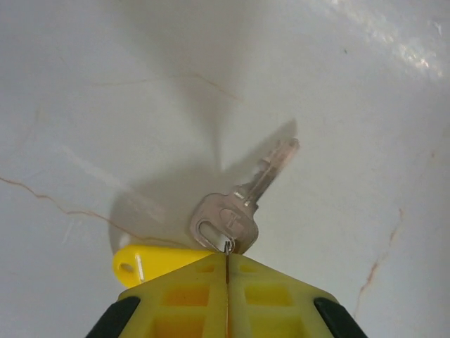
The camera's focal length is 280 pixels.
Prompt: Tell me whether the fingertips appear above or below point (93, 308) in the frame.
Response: Above.

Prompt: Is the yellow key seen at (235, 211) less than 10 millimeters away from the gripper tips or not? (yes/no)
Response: No.

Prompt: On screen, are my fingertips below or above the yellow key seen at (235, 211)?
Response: Below.

